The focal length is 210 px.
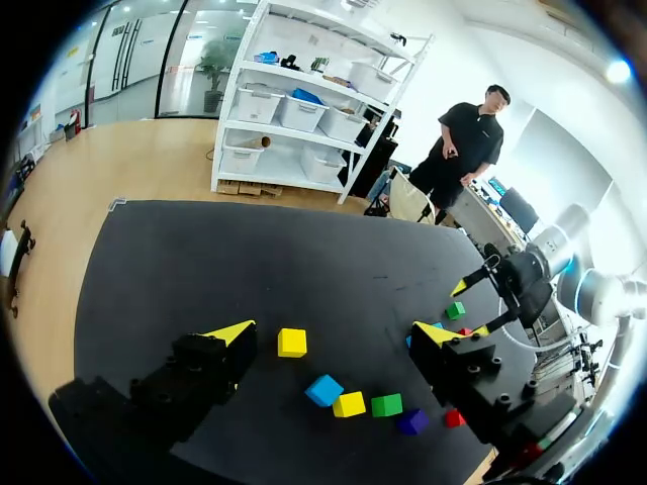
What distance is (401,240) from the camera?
1.768ft

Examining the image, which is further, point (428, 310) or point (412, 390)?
point (428, 310)

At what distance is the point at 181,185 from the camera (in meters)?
1.315

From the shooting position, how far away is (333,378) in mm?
246

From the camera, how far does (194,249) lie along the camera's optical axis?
0.283 meters

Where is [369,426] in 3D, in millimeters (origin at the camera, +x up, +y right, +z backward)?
(-245, 49, -209)

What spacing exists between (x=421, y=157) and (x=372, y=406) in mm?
2986

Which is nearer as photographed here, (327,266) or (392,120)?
(327,266)

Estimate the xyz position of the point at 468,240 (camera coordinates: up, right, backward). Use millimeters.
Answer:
(26, 593, -799)

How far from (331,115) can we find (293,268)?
4.570ft

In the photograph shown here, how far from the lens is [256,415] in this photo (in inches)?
6.90

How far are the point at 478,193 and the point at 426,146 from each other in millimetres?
945

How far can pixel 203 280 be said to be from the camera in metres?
0.260

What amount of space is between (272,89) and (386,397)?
1545 mm

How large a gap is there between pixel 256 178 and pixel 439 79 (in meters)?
2.404

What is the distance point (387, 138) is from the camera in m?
1.738

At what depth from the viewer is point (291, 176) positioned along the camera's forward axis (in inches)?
64.02

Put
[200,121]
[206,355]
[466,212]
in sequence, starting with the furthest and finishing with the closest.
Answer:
1. [466,212]
2. [200,121]
3. [206,355]

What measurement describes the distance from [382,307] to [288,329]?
18.9cm

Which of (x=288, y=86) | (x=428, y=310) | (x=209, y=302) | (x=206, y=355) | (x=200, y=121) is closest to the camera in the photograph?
(x=206, y=355)

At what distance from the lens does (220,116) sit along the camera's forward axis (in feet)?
3.345

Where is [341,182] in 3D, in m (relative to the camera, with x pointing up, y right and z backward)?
(0.623, 0.077, -1.988)

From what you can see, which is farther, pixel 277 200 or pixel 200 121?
pixel 200 121
